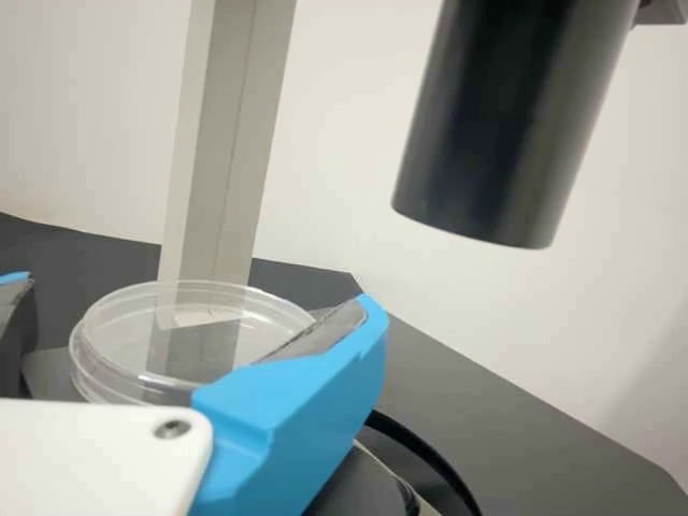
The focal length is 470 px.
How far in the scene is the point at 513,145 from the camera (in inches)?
2.78

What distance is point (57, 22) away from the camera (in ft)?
1.871

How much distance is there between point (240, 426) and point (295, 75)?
0.501 metres

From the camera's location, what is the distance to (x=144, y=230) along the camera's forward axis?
63.9cm

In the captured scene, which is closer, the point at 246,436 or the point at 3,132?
the point at 246,436

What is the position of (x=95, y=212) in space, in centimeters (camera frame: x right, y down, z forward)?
(-33.7, -6.0, 63.9)

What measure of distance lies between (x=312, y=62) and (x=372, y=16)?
0.078 metres

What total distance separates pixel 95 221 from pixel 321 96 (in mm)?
362

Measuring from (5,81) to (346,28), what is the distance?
446mm

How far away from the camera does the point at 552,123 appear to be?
70mm

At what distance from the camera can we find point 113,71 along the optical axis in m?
0.580

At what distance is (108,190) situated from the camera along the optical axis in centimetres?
62.8

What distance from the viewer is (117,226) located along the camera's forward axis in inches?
25.22

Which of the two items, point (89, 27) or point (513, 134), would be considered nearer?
point (513, 134)

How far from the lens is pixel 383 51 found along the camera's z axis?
499mm

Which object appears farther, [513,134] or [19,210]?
[19,210]

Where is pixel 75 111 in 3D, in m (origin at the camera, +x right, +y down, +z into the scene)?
(-0.341, -0.185, 0.601)
